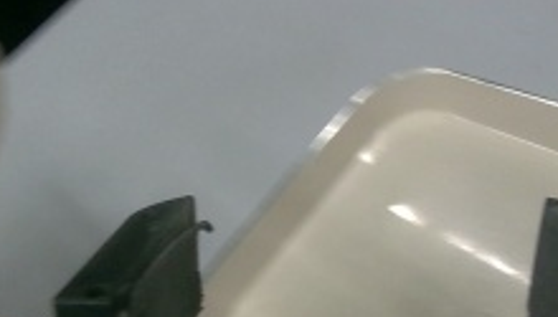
Q1. Is the point at (8, 97) at a shallower depth than the point at (244, 267)?
A1. Nope

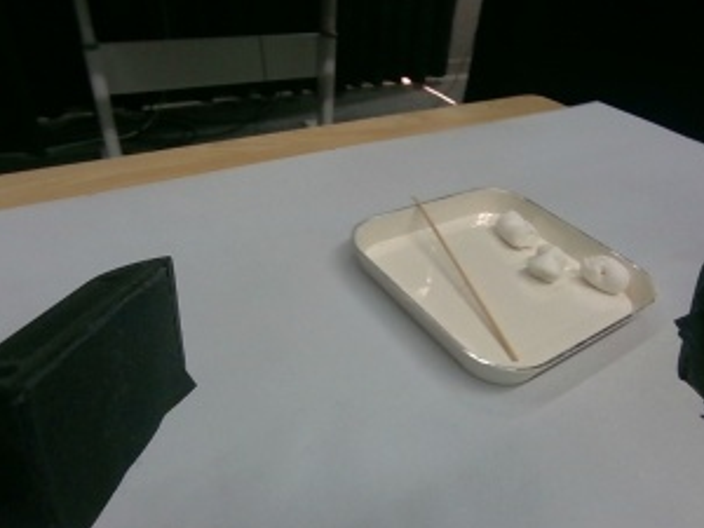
Q2. Is the point at (287, 261) at a shallower depth than the point at (158, 315)?
A2. Nope

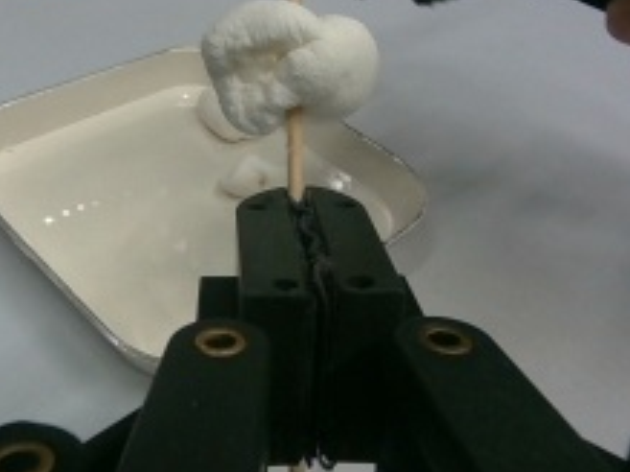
Q3. Is the point at (15, 153) at a shallower depth than the point at (407, 59)?
A3. Yep

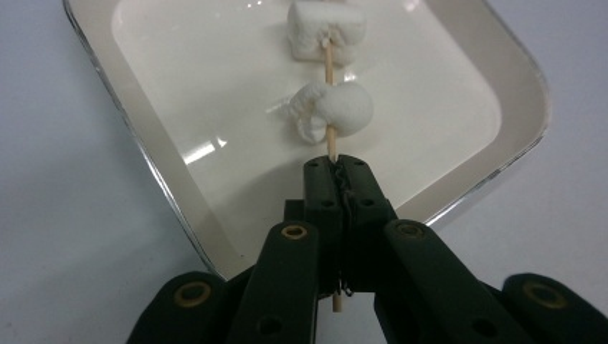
Q4. Is the point at (280, 188) at a shallower depth than the point at (578, 108)?
A4. Yep

